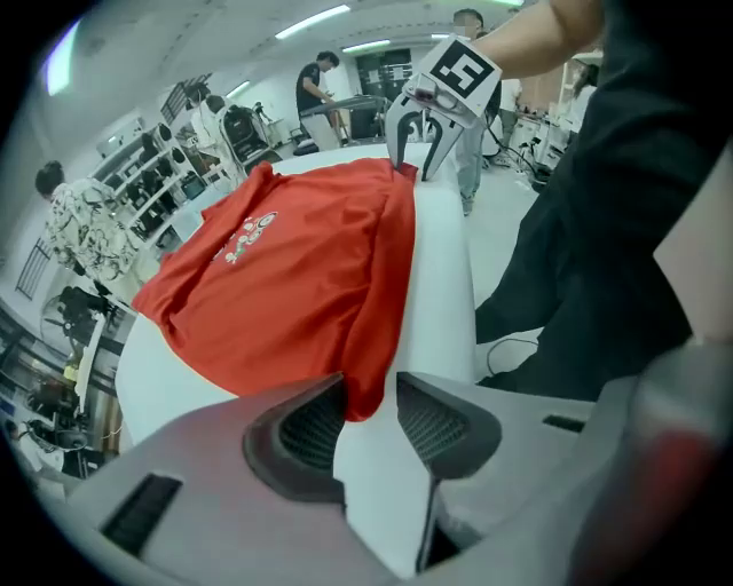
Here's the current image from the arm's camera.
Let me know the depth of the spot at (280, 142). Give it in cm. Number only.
383.0

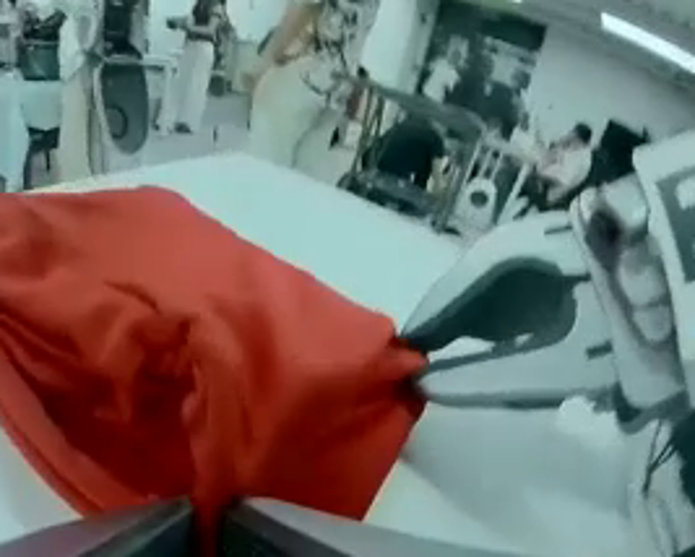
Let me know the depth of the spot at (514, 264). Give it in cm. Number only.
22.7

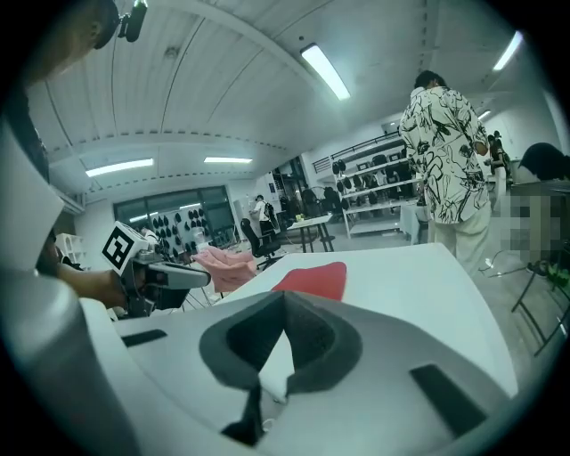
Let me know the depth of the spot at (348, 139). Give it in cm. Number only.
705.0

